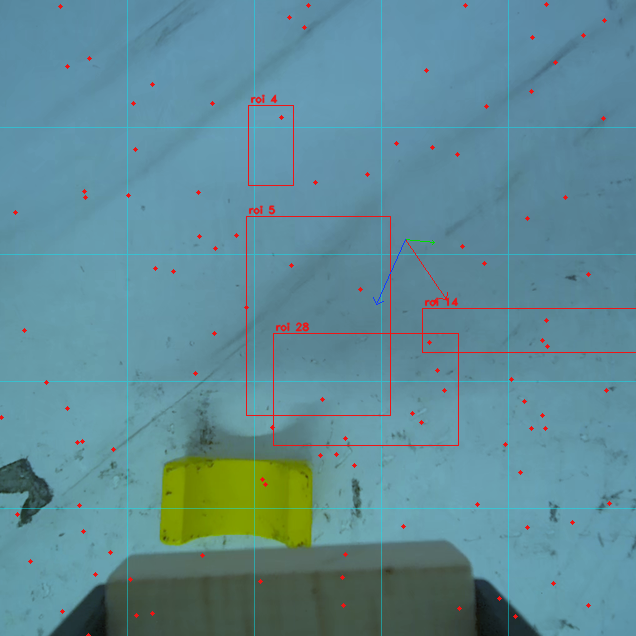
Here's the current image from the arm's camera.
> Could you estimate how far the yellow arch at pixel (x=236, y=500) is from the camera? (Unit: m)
~0.175m
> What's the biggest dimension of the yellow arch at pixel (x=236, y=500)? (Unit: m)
~0.058m
